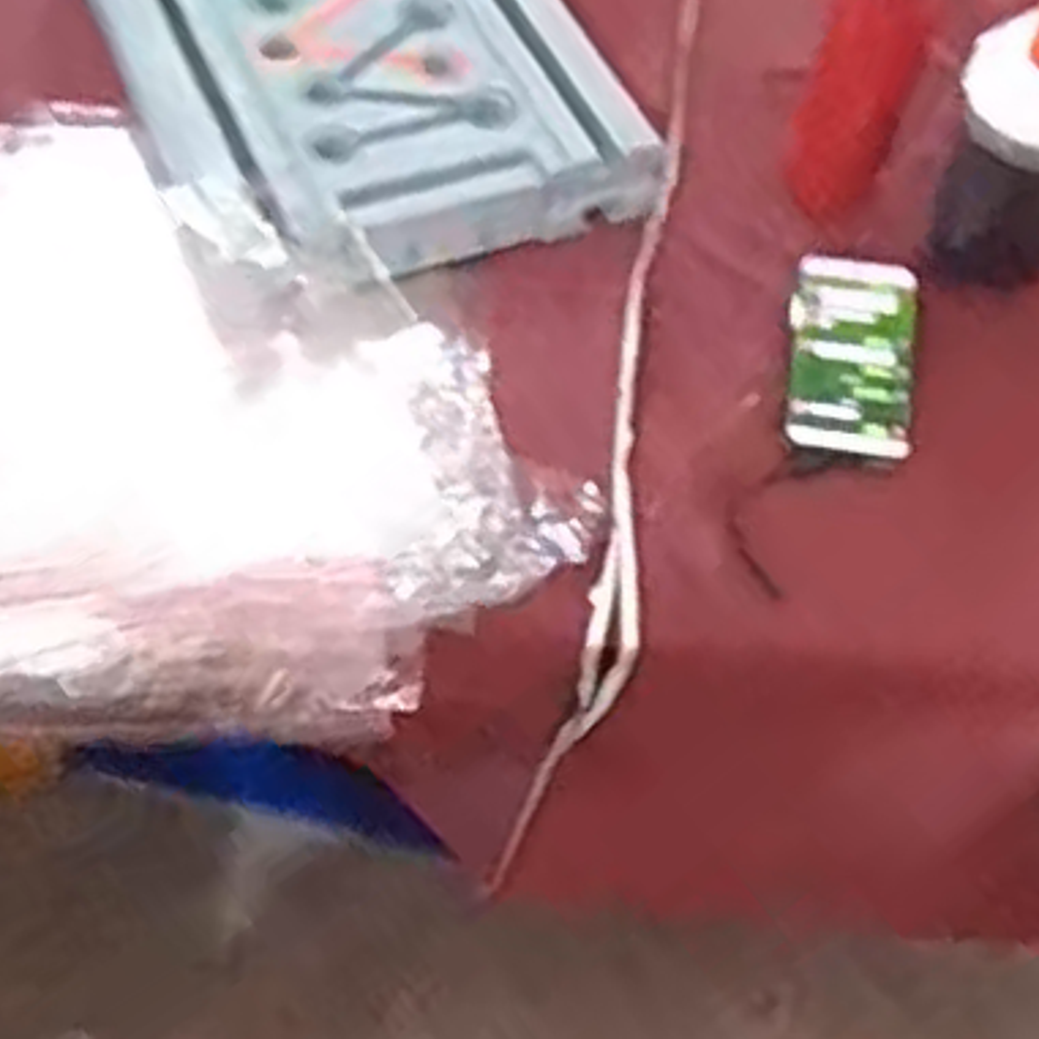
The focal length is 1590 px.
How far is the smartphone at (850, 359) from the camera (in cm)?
101.3
